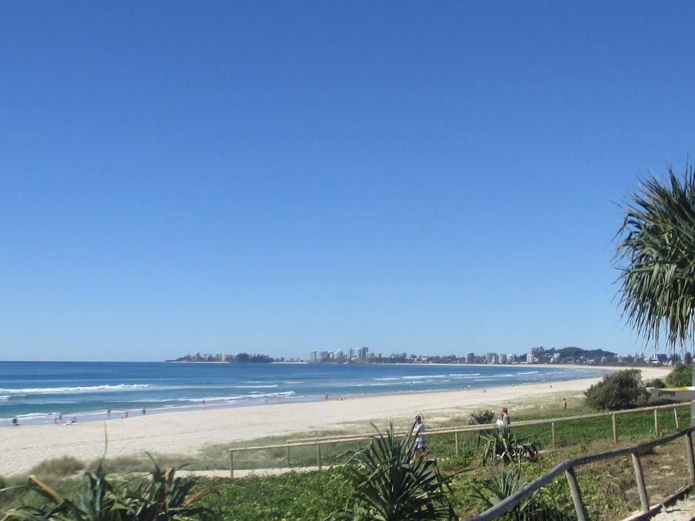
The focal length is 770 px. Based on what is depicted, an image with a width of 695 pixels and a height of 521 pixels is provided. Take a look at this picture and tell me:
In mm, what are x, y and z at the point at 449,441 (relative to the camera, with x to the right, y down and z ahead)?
(3230, 5751, 24246)

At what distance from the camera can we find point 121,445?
1362 inches

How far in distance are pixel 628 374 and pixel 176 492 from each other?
3769cm

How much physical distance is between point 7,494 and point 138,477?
6.25m

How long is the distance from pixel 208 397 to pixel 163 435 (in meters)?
37.3

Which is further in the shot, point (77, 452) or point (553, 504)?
point (77, 452)

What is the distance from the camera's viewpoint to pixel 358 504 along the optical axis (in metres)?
9.02

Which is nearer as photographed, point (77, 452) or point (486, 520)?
point (486, 520)

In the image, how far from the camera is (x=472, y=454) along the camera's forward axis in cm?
2008

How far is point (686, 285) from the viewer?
36.8 feet

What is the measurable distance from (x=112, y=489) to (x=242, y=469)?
20266 mm

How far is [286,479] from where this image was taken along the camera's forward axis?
62.3ft

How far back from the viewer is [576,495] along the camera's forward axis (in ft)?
25.9

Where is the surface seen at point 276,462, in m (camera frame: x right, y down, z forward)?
(-2.45, 6.93, 26.00)

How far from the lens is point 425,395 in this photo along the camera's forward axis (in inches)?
3017

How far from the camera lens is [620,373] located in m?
39.8

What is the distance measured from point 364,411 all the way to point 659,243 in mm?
44064

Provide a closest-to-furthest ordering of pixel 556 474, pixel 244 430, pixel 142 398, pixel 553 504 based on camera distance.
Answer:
pixel 556 474 → pixel 553 504 → pixel 244 430 → pixel 142 398

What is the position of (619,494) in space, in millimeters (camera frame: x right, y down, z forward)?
(3933, 3402, 11093)

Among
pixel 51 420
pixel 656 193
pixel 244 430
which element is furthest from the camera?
pixel 51 420

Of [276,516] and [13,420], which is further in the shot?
[13,420]

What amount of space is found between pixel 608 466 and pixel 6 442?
31.5 metres

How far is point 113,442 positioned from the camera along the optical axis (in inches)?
1441
